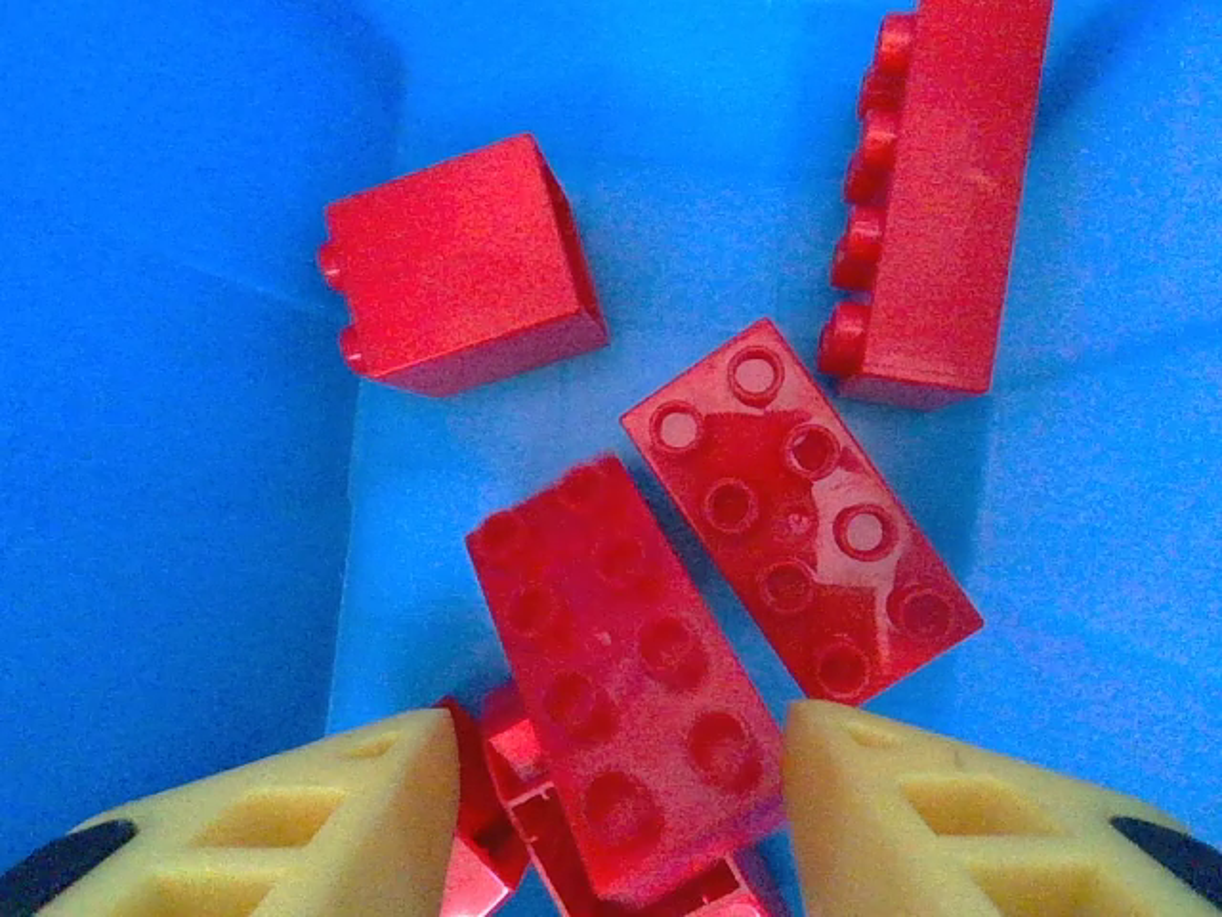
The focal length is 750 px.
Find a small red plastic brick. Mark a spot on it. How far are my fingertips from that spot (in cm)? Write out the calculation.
Where the fingertips would meet: pixel (622, 741), depth ≈ 9.3 cm
Small red plastic brick: pixel (804, 526), depth ≈ 12.6 cm
Forward = object depth − fingertip depth = 12.6 − 9.3 = 3.3 cm
Right of the fingertips ≈ 3.1 cm
Down from the fingertips ≈ -2.4 cm
Distance = √(forward² + right² + down²) = √(3.3² + 3.1² + (-2.4)²) = 5.1 cm
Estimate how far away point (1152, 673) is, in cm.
8.4
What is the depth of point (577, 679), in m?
0.106
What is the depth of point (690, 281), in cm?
14.9
